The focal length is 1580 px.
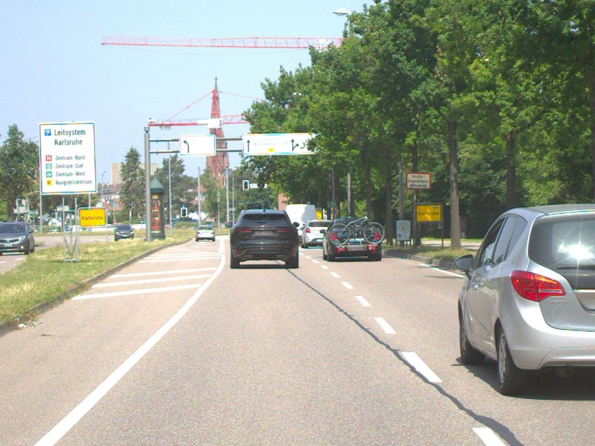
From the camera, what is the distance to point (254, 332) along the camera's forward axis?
19.8 m

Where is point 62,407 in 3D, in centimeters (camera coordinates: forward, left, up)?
(1230, 183, -143)

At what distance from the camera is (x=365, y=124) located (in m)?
73.4

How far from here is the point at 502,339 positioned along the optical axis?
13.8 metres

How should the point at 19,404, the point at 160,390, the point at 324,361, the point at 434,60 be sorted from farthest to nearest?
1. the point at 434,60
2. the point at 324,361
3. the point at 160,390
4. the point at 19,404

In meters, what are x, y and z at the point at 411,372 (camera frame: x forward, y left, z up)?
(14.97, -1.09, -1.41)

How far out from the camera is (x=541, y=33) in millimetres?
33464

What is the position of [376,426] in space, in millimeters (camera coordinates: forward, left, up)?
(11163, -564, -1431)

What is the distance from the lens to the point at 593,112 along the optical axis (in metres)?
35.2

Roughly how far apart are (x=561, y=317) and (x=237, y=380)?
11.6 ft

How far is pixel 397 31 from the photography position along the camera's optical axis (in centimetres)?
5151

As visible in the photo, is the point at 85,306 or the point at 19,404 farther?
the point at 85,306

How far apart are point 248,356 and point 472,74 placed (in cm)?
2822

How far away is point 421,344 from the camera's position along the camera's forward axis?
1807 cm

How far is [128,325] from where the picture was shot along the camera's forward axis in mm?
20822

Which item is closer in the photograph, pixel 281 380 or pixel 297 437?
pixel 297 437

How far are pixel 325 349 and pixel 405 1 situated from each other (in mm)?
38485

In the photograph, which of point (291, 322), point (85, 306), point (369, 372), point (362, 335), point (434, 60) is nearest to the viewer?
point (369, 372)

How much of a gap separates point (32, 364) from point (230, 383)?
260cm

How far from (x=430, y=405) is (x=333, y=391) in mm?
1233

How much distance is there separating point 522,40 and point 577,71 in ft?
4.99

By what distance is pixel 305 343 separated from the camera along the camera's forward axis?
1823cm

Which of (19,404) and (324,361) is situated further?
(324,361)
